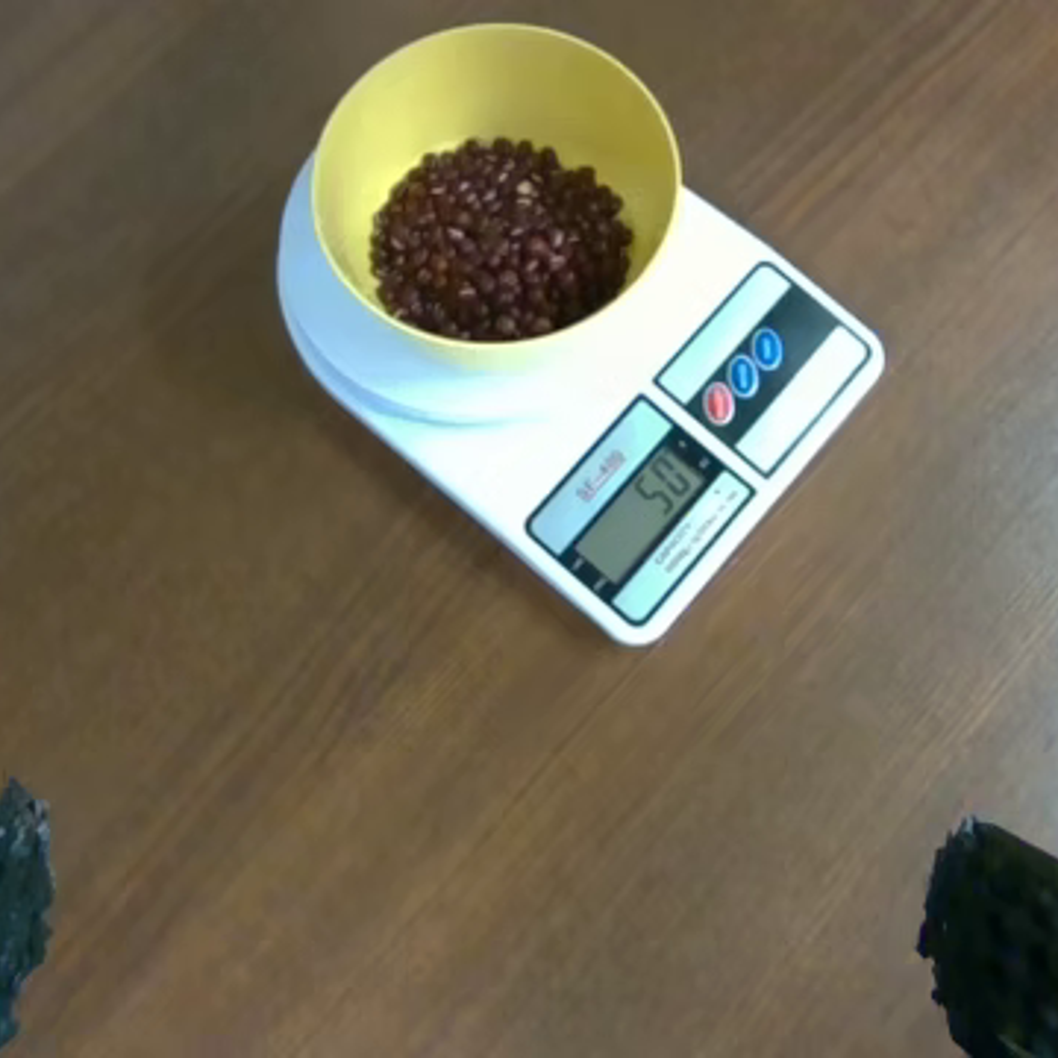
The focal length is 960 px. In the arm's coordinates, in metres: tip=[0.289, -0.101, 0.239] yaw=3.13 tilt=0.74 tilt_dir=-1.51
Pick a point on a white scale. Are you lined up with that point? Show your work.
White scale: pixel (615, 456)
Going straight down, the gripper lands at: (551, 825)
Gap right in the image ~ 0.025 m
Gap up in the image ~ 0.128 m
Image right, in the arm's axes = (cos(yaw), sin(yaw)) = (cos(3.13), sin(3.13)) = (-1.000, 0.012)
Image up, in the arm's axes = (-sin(yaw), cos(yaw)) = (-0.012, -1.000)
Move = gap right * image right + gap up * image up = 0.025 * (-1.000, 0.012) + 0.128 * (-0.012, -1.000) = (-0.027, -0.128) m
Goal = tip + move = (0.289, -0.101) + (-0.027, -0.128) = (0.262, -0.229) m
Distance to move = sqrt((-0.027)**2 + (-0.128)**2) = 0.131 m
Lined up (within 0.02 m)? 0.131 >= 0.02, so no
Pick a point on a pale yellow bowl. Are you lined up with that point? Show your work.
Pale yellow bowl: pixel (486, 83)
Going straight down, the gripper lands at: (551, 825)
Gap right in the image ~ -0.019 m
Gap up in the image ~ 0.253 m
Image right, in the arm's axes = (cos(yaw), sin(yaw)) = (cos(3.13), sin(3.13)) = (-1.000, 0.012)
Image up, in the arm's axes = (-sin(yaw), cos(yaw)) = (-0.012, -1.000)
Move = gap right * image right + gap up * image up = -0.019 * (-1.000, 0.012) + 0.253 * (-0.012, -1.000) = (0.016, -0.253) m
Goal = tip + move = (0.289, -0.101) + (0.016, -0.253) = (0.305, -0.354) m
Distance to move = sqrt(0.016**2 + (-0.253)**2) = 0.254 m
Lined up (within 0.02 m)? 0.254 >= 0.02, so no
